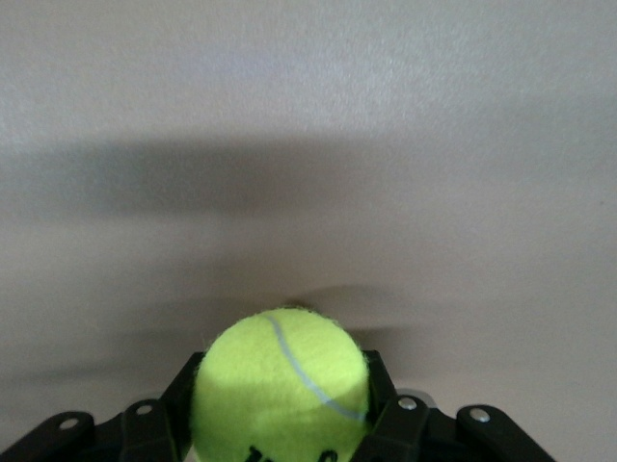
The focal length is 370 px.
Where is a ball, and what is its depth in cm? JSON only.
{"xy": [281, 392], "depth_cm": 11.4}
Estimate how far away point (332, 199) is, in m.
0.147
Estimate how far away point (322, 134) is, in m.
0.140
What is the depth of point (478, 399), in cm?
17.4
